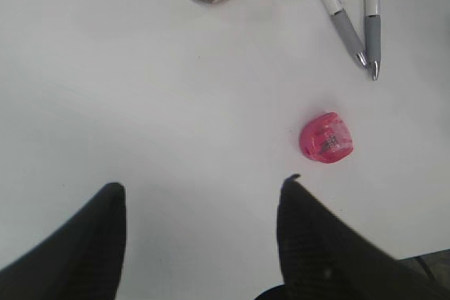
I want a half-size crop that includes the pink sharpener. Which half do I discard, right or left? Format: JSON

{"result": "left"}

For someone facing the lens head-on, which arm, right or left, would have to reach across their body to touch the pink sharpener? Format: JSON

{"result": "right"}

